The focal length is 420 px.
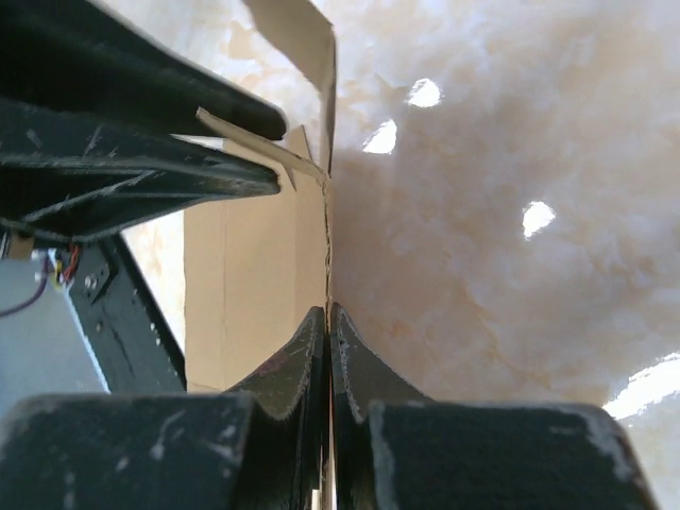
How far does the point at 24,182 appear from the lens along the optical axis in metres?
0.127

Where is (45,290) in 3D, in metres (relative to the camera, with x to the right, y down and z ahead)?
(-0.393, 0.043, 0.549)

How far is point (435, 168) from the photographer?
0.843 ft

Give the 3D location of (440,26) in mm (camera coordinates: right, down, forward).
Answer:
(61, -140, 249)

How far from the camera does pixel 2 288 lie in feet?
2.050

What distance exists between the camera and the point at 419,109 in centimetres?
26.0

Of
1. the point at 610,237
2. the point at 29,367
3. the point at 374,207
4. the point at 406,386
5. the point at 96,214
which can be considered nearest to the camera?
the point at 406,386

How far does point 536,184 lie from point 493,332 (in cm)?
8.7

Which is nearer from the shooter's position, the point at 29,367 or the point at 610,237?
the point at 610,237

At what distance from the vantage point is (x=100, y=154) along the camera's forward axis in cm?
10.6

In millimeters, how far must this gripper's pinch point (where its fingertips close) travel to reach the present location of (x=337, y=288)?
153

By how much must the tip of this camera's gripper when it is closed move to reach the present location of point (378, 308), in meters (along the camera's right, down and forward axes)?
(0.030, 0.014, 0.135)

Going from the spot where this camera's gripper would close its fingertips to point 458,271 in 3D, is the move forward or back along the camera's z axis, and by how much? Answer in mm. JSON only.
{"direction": "forward", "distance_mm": 104}

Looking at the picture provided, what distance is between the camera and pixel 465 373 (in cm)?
25.4

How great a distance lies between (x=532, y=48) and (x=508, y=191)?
78 millimetres

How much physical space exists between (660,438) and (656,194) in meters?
0.120

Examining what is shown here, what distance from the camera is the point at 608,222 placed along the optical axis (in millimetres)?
210

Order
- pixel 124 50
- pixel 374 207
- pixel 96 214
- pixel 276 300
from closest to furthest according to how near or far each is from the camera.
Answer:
1. pixel 124 50
2. pixel 96 214
3. pixel 374 207
4. pixel 276 300

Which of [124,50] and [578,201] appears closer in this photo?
[124,50]

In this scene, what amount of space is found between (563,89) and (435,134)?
0.072m

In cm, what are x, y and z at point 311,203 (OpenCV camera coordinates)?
(-2.0, -3.9, 29.2)

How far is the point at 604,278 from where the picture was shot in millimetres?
212

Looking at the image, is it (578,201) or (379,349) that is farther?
(379,349)

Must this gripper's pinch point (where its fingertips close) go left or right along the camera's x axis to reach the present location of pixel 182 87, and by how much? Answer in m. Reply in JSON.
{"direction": "left", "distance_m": 0.043}

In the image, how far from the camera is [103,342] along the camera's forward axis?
1.538 ft

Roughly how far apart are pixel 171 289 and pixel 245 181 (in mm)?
312
